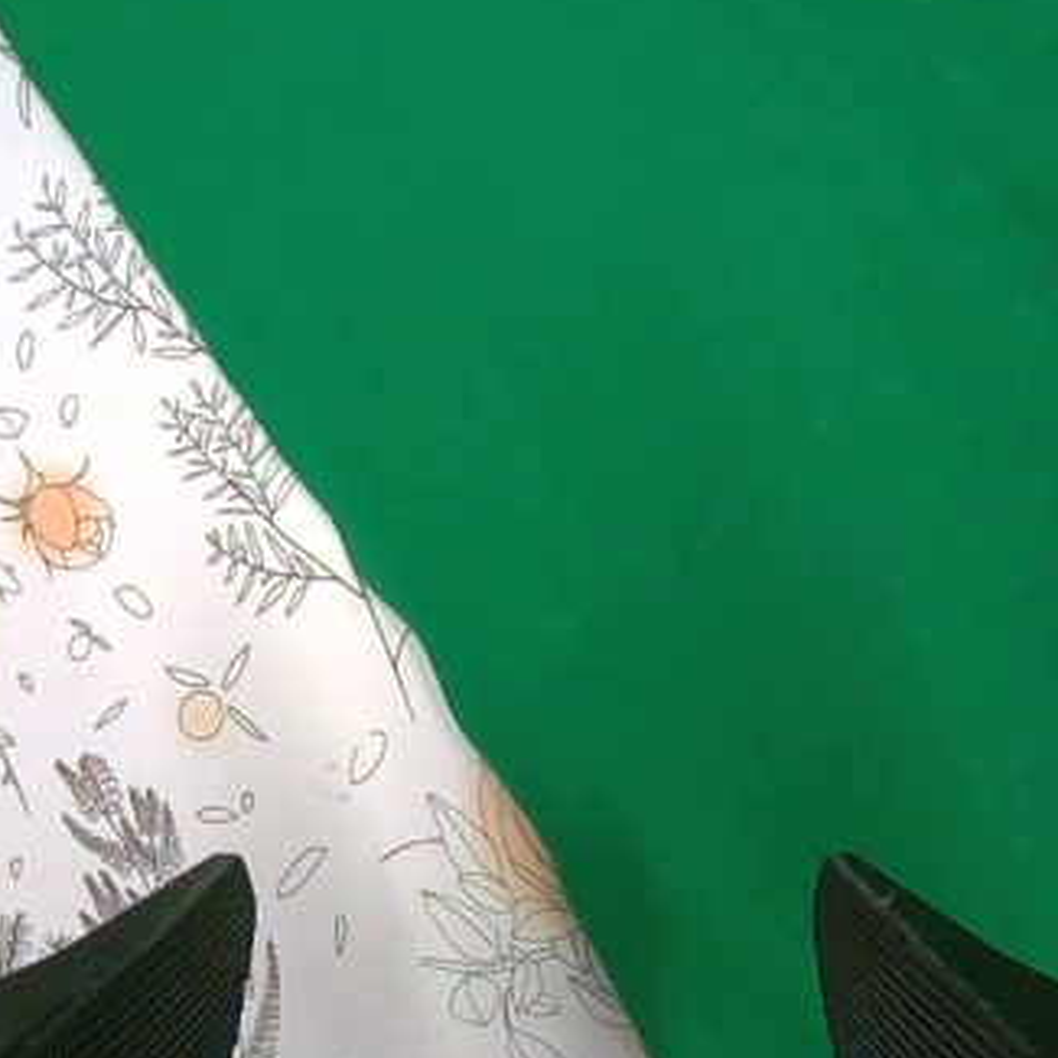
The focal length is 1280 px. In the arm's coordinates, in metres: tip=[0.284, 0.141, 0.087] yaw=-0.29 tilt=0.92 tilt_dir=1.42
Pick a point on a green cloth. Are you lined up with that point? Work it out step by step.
Green cloth: at (948, 405)
Spot straight below the gripper: (613, 845)
Offset right in the image: about 0.056 m
Offset up in the image: about 0.073 m
Image right, in the arm's axes = (cos(yaw), sin(yaw)) = (cos(-0.29), sin(-0.29)) = (0.958, -0.286)
Image up, in the arm's axes = (-sin(yaw), cos(yaw)) = (0.286, 0.958)
Move = offset right * image right + offset up * image up = 0.056 * (0.958, -0.286) + 0.073 * (0.286, 0.958) = (0.075, 0.054) m
Goal = tip + move = (0.284, 0.141) + (0.075, 0.054) = (0.359, 0.195) m
Length of the move = sqrt(0.075^2 + 0.054^2) = 0.092 m
Lined up (within 0.02 m)? 0.092 >= 0.02, so no
